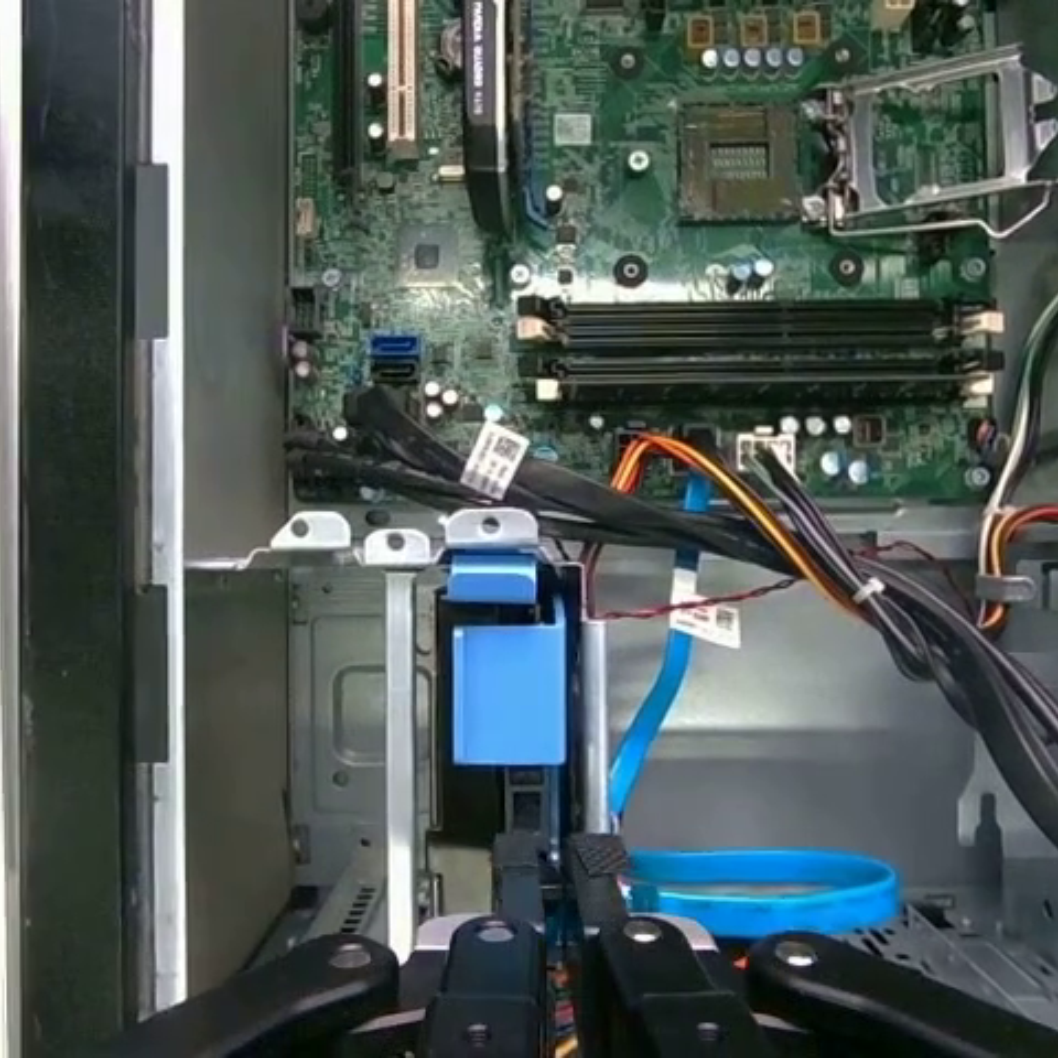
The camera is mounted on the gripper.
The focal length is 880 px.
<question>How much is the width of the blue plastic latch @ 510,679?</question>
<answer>Approx. 21 mm.</answer>
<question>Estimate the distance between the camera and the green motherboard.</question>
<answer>Approx. 307 mm.</answer>
